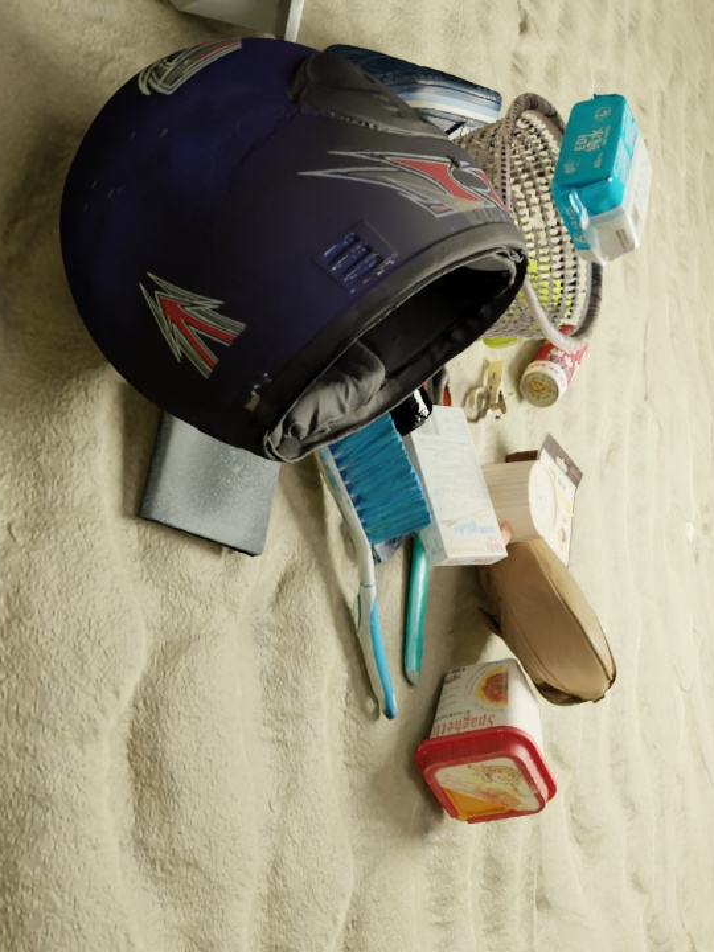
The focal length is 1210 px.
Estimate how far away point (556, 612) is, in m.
1.201
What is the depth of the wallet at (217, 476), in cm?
87.4
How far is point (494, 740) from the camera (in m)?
1.100
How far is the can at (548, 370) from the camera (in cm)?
147.6
